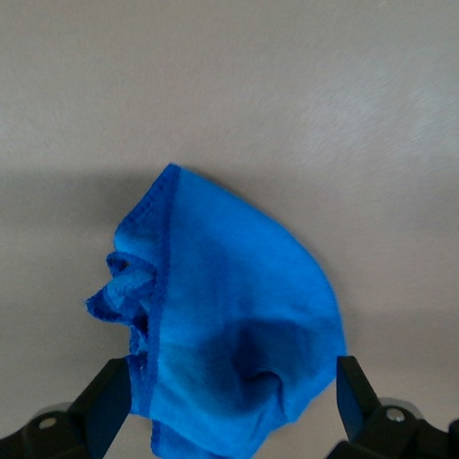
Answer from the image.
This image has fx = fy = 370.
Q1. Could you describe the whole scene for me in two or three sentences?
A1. A crumpled blue cloth with darker blue stitched edges lies on a plain greyish-beige surface. Two black gripper fingers reach in from the bottom corners, one on either side of the cloth. Soft shadows fall across the surface, and it looks a little shinier toward the upper right.

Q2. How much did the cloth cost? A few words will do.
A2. Can't tell from the photo.

Q3. Tell me the sideways distance I'd have to cover to line up with the wad at (227, 355). Use centimetres. Reply in plain English.
A3. The lateral offset of the wad at (227, 355) from the gripper fingertips is 0.4 cm to the left.

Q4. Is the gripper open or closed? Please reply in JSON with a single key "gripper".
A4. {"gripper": "open"}

